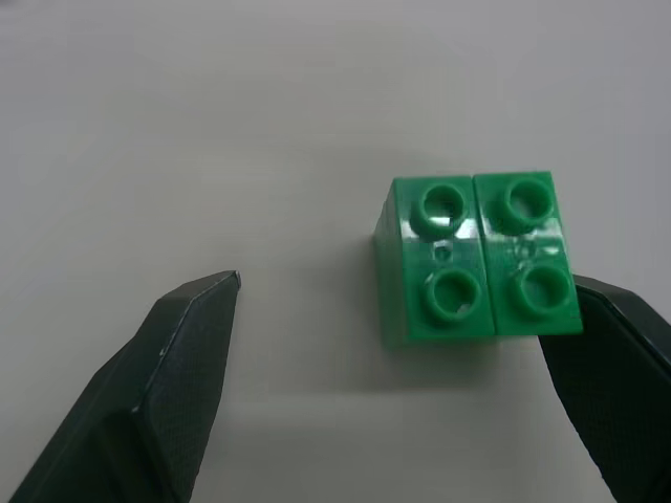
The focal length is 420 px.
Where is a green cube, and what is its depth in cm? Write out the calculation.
Location: (432, 277)
Opposite edges: (425, 178), (439, 341)
Apparent span = √((439 − 425)² + (341 − 178)²) = 164 px
Physical span ≈ 3.2 cm
Distance from the camera = focal length × physical span ÷ apparent span = 420 × 3.2 ÷ 164 = 8.2 cm
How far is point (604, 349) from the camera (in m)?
0.073
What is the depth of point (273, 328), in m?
0.102
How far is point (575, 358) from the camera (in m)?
0.082
